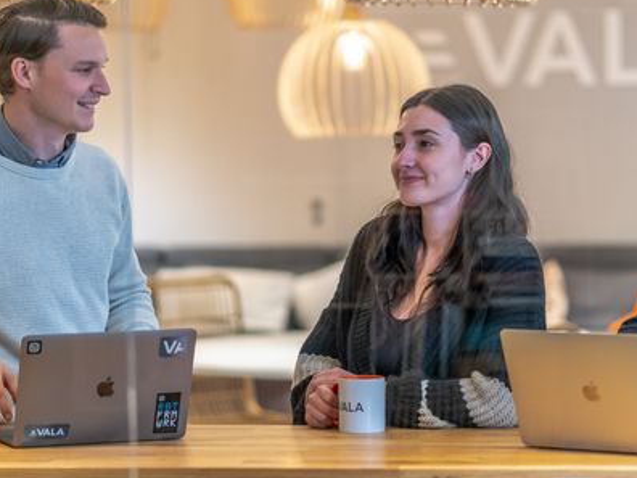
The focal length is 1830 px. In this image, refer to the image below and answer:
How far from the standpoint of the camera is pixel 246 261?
3.84m

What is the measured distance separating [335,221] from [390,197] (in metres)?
0.21

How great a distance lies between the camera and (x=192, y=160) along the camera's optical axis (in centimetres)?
386

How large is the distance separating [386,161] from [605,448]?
984 mm

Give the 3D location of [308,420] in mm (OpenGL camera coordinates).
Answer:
(-18, -320, -3228)

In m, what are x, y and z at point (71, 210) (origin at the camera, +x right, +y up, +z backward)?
(-0.46, 0.05, -3.43)

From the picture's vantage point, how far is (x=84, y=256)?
11.2 feet

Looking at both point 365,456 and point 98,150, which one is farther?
point 98,150

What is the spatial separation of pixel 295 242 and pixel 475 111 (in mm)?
549

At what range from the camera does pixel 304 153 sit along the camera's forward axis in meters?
3.80

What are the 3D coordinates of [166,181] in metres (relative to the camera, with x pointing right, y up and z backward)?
(-0.32, 0.12, -3.87)

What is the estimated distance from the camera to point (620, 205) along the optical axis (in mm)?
3661

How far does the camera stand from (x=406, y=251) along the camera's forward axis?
134 inches

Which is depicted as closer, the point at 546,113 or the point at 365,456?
the point at 365,456

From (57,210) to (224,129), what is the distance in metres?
0.57

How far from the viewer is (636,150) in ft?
12.0

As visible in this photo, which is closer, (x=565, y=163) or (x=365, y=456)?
(x=365, y=456)

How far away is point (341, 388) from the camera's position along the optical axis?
3128 millimetres

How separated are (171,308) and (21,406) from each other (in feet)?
3.22

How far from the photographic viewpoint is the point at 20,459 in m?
2.90

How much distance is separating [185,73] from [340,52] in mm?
338
